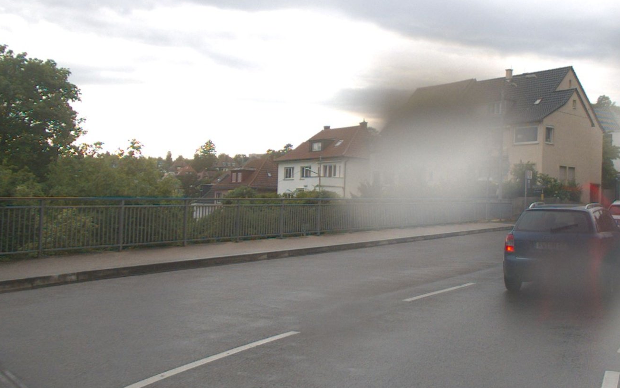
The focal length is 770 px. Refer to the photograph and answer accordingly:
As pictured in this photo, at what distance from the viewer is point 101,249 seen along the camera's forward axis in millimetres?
18132

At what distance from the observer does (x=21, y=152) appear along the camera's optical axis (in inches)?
1396

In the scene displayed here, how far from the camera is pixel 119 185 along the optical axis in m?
19.5

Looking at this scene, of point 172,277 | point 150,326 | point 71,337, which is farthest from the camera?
point 172,277

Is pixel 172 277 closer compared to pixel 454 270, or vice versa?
pixel 172 277

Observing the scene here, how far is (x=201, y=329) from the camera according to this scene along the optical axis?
8817 millimetres

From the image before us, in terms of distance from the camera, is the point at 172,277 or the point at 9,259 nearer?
the point at 172,277

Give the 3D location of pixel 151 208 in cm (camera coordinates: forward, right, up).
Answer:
(1952, -396, -34)

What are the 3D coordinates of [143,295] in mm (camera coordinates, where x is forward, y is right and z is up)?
(11791, -2512, -1474)

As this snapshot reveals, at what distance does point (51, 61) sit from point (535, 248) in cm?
3070

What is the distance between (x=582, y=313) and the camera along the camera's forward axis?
10.2 metres

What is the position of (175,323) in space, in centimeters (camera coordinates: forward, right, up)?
(910, -158, -145)

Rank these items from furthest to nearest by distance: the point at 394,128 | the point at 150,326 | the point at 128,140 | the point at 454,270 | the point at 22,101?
the point at 394,128
the point at 22,101
the point at 128,140
the point at 454,270
the point at 150,326

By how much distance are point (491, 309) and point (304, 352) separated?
3.90 meters

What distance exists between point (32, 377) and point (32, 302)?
15.6 feet

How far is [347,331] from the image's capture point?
865cm

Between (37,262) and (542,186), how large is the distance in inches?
1883

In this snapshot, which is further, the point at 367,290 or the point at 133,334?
the point at 367,290

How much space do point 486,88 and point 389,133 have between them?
1113 centimetres

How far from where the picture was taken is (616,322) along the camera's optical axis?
944 centimetres

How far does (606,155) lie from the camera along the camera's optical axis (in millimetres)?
73979

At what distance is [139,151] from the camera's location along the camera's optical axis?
2115cm

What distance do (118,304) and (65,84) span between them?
29.5m
